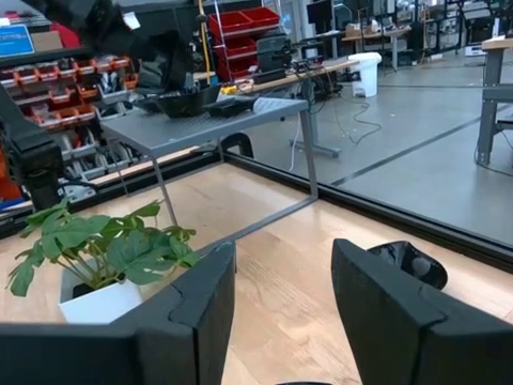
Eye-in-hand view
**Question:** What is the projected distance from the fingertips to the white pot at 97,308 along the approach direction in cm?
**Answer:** Around 17.1 centimetres forward.

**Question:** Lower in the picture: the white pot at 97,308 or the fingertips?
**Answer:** In the picture, the white pot at 97,308 appears lower than the fingertips.

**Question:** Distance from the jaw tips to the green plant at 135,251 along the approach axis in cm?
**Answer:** Estimated 16.8 centimetres.

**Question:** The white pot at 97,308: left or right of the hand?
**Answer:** Confirmed: left.

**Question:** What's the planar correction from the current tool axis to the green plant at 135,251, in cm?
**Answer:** Aligning the claw with the green plant at 135,251 in the gripper frame takes 10.8 centimetres left and 9.7 centimetres down.

